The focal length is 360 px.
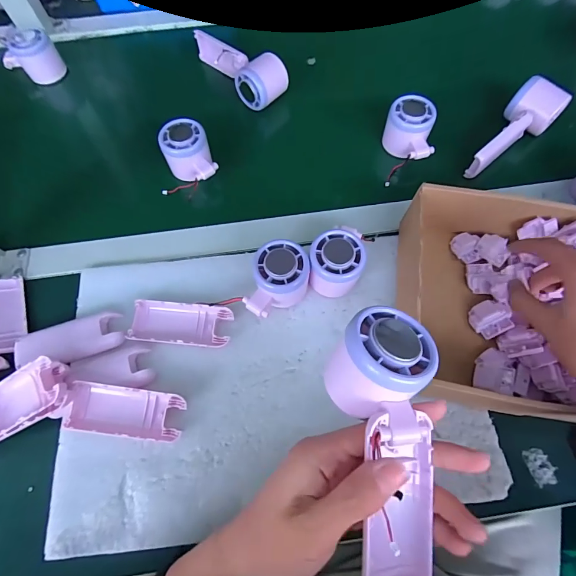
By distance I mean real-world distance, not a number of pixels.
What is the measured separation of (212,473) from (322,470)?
162mm

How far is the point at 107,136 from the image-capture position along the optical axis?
757 mm

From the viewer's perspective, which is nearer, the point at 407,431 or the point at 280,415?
the point at 407,431

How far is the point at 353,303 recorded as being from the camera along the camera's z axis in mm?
394

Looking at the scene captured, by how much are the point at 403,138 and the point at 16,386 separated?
19.83 inches

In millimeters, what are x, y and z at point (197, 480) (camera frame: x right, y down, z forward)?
(-82, 174, 327)

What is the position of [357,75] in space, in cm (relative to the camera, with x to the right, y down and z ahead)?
(16.4, -50.4, 85.8)

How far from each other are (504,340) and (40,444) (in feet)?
1.507

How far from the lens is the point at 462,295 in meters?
0.390

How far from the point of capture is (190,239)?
457 mm

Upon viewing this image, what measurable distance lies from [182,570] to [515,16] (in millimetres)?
1001

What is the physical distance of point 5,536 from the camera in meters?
0.330

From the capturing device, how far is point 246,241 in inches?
17.55

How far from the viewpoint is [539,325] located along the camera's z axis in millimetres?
288

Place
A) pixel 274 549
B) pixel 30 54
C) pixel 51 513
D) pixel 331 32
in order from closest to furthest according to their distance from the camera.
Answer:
pixel 274 549
pixel 51 513
pixel 30 54
pixel 331 32

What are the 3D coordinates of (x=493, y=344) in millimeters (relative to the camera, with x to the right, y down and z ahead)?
(208, 58, 367)

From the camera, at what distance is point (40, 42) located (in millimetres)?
524

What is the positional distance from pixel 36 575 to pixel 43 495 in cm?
6.1

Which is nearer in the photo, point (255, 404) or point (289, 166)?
point (255, 404)

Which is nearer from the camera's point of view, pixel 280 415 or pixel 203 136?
pixel 280 415

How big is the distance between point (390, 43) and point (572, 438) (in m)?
0.848

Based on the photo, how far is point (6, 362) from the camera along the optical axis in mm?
378

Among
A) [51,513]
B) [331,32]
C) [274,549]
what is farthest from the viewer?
[331,32]
